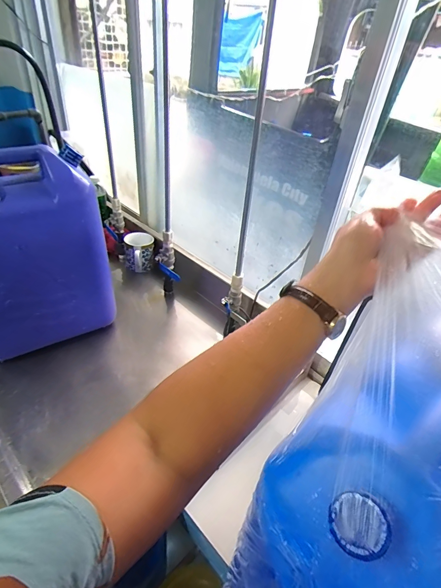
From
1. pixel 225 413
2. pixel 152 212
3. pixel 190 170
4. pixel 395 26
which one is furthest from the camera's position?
pixel 152 212

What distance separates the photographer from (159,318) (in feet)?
3.306

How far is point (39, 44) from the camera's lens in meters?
1.366

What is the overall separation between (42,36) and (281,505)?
178.5 cm

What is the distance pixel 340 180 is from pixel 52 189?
0.523 meters

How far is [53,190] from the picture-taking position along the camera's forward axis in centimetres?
61.3

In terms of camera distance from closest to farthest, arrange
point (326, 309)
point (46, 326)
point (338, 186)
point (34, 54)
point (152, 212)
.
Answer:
point (326, 309), point (338, 186), point (46, 326), point (152, 212), point (34, 54)

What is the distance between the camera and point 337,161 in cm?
58.6

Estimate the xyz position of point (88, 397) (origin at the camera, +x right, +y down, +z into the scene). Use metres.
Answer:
(-0.277, 0.218, 0.702)

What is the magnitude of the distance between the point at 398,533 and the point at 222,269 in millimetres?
902

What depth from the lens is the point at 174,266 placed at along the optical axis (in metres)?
0.938

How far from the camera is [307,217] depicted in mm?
735

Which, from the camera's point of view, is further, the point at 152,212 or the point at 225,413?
the point at 152,212

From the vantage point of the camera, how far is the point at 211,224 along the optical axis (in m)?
0.999

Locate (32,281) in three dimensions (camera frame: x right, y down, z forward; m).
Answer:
(-0.372, -0.025, 0.662)

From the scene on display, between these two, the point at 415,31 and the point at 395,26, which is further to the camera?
the point at 415,31

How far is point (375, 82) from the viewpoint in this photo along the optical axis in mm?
509

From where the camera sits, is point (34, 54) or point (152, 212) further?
point (34, 54)

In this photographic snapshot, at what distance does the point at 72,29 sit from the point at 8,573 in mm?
1907

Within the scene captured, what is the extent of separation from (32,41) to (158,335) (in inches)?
51.85

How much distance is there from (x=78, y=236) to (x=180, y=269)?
1.105 feet

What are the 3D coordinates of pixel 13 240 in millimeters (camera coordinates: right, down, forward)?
(-372, -96, 601)

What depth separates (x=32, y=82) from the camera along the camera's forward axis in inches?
58.18
